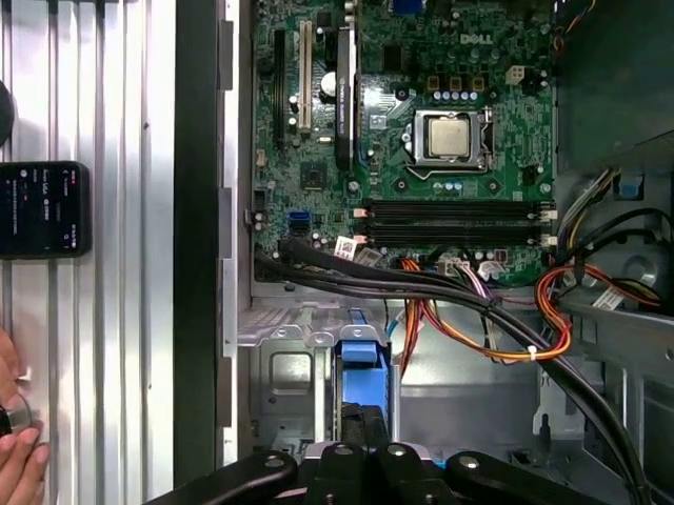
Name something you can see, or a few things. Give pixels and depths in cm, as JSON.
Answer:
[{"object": "motherboard", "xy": [421, 137], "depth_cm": 33.4}, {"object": "phone", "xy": [43, 207], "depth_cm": 34.0}]

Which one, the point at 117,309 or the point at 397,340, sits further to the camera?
the point at 117,309

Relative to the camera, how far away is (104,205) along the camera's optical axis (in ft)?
1.160

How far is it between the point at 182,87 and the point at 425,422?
0.311m

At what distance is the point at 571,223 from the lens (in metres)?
0.329

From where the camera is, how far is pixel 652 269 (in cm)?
34.8

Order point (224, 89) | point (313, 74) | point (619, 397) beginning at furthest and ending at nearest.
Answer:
point (313, 74)
point (619, 397)
point (224, 89)

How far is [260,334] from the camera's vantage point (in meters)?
0.203

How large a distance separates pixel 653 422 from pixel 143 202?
0.426 m

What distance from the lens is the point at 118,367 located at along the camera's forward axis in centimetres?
35.5

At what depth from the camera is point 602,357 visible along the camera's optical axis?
0.901 ft

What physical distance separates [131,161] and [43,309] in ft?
0.485

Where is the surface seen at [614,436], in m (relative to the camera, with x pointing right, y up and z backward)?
(0.155, -0.100, -0.230)

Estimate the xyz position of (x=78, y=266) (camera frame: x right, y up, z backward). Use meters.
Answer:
(-0.222, -0.008, -0.354)

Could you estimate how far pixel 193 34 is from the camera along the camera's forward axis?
0.591 feet

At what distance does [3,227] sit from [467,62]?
40.5 cm

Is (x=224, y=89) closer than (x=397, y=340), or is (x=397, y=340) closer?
(x=224, y=89)

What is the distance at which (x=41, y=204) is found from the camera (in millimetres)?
340
